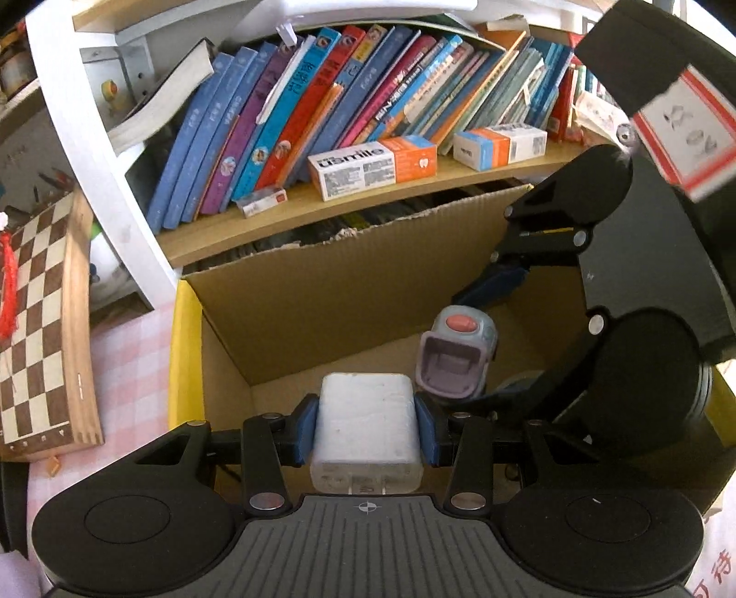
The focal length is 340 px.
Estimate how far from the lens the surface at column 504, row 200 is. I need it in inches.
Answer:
8.2
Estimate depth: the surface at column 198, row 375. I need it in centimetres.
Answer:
15.5
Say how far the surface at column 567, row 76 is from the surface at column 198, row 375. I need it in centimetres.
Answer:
63.5
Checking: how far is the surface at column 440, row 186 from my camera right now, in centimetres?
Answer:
39.3
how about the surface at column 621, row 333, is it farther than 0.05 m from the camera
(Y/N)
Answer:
Y.
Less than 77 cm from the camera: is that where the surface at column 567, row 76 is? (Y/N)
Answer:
Y.
